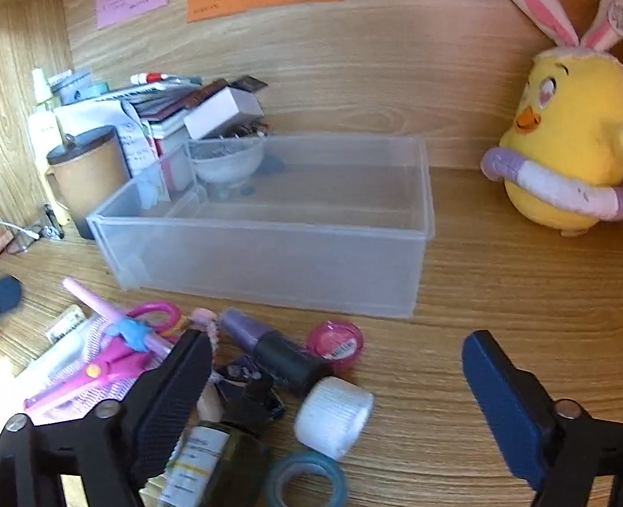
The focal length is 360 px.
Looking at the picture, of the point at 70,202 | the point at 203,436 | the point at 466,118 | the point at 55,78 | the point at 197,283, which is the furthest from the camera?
the point at 55,78

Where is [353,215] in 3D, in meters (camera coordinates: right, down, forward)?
(0.041, -0.037, 0.346)

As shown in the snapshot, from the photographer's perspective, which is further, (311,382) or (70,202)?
(70,202)

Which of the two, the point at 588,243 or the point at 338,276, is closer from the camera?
the point at 338,276

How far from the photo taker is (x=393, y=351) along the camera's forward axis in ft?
0.71

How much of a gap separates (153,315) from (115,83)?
0.43 metres

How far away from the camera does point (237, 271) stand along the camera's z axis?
0.805 ft

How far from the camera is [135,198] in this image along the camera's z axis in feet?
0.97

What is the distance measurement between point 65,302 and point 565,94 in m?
0.48

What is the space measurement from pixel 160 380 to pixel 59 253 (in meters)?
0.39

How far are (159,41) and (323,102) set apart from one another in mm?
257

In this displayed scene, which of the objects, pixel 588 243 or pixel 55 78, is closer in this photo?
pixel 588 243

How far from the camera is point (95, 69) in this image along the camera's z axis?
1.477 ft

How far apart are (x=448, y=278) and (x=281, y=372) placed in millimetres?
150

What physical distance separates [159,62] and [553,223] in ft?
1.72

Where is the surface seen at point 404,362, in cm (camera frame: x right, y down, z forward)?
(5.7, 6.7, 20.8)

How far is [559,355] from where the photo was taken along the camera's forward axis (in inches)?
7.35

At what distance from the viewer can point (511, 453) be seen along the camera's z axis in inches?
2.61

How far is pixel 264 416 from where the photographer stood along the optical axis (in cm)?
16.8

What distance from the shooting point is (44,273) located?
329 millimetres

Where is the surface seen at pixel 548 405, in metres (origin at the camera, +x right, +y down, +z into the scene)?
(0.054, 0.036, 0.064)

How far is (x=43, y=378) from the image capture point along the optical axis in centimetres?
20.6

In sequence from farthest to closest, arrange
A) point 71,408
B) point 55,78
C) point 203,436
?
1. point 55,78
2. point 71,408
3. point 203,436
